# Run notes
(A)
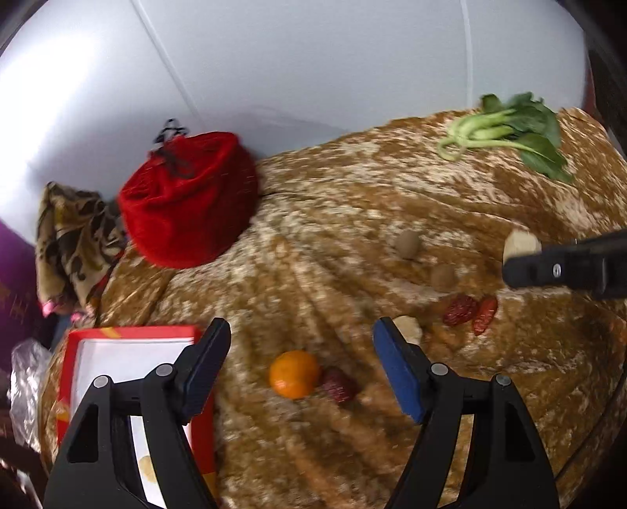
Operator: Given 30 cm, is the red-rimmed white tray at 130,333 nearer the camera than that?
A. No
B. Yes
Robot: B
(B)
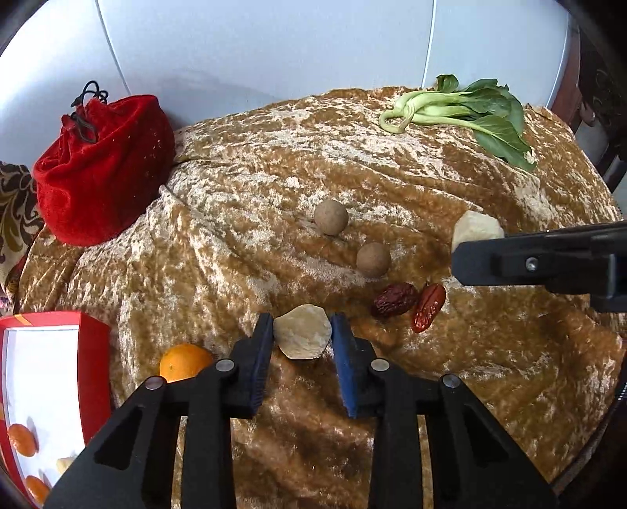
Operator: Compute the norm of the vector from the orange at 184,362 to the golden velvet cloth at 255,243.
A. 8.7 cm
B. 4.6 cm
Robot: A
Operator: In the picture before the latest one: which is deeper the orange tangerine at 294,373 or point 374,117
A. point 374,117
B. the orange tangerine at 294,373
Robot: A
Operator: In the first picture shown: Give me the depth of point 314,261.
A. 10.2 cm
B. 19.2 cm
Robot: B
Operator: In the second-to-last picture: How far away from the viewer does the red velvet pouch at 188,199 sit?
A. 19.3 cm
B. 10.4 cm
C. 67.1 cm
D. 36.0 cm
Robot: A
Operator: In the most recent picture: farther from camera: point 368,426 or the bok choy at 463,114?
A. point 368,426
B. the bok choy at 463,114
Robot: B
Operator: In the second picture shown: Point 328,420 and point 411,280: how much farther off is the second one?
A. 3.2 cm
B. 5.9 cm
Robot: A
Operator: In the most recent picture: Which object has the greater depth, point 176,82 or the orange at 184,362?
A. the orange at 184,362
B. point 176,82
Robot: B
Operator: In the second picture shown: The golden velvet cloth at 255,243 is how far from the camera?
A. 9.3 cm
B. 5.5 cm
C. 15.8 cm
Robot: C
